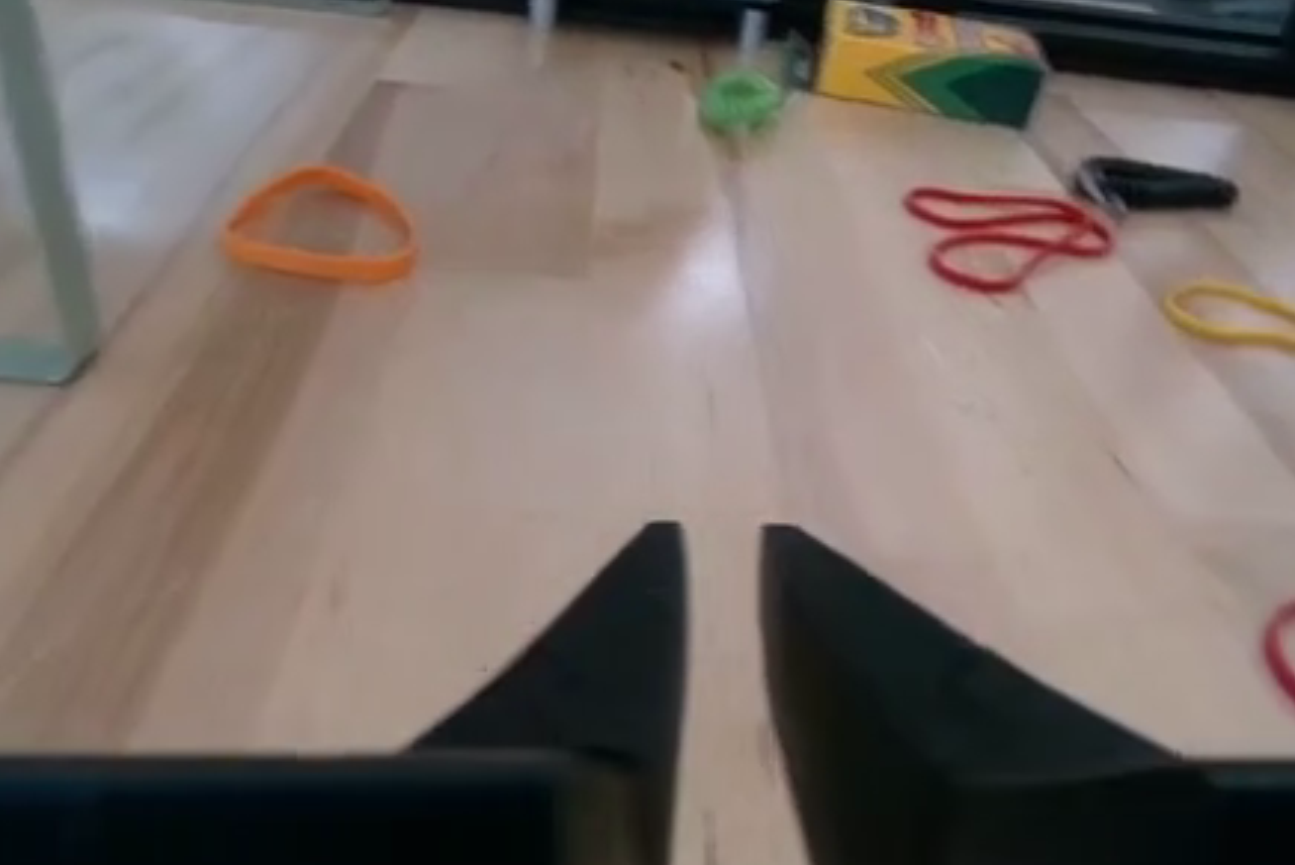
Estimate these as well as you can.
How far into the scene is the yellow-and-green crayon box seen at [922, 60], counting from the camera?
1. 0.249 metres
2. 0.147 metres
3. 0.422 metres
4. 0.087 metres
3. 0.422 metres
